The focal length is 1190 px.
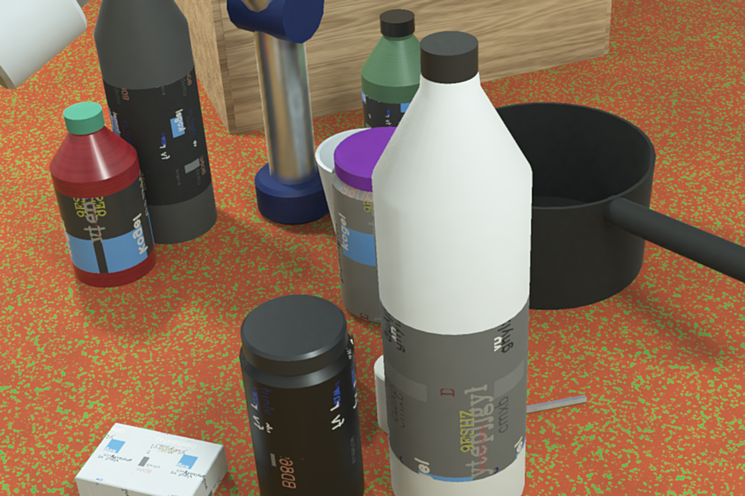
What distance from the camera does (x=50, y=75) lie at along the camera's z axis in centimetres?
132.9

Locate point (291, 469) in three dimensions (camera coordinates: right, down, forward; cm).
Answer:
(-4.9, 13.4, 71.7)

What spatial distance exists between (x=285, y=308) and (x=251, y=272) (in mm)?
285

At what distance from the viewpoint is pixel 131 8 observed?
3.025 feet

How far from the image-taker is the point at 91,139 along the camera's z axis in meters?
0.928

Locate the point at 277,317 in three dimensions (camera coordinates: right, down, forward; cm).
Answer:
(-5.6, 4.1, 70.3)

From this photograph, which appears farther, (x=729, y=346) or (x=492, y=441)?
(x=729, y=346)

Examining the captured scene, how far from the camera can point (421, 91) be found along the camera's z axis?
61.8 cm

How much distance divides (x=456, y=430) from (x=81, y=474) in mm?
252

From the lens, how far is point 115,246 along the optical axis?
96.3cm

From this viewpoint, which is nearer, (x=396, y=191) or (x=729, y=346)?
(x=396, y=191)

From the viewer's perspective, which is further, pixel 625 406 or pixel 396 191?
pixel 625 406

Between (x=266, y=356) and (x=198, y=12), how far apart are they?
61.2 centimetres

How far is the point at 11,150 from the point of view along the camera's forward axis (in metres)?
1.189

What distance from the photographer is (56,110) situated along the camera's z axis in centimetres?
125.7

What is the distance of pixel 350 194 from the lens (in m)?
0.860

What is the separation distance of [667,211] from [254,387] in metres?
0.484
